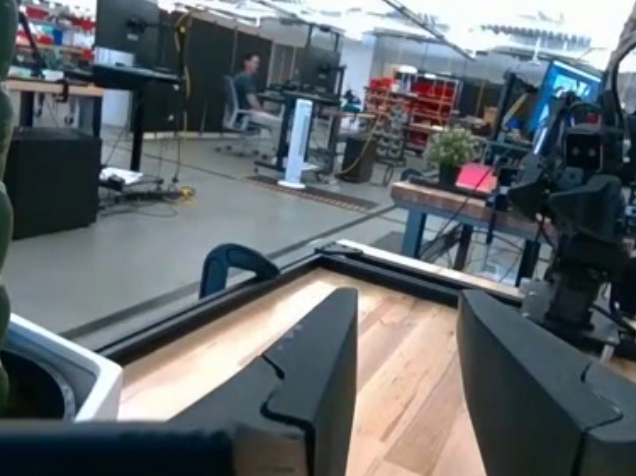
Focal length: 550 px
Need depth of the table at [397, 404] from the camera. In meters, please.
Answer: Estimated at 0.473m.
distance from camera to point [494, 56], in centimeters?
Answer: Approximately 449.7cm.
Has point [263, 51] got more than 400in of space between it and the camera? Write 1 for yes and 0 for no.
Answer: 0
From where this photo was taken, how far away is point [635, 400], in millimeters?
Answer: The depth is 61mm.
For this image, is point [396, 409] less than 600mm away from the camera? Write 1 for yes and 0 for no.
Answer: 1
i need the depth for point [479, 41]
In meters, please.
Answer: 4.491m from the camera.
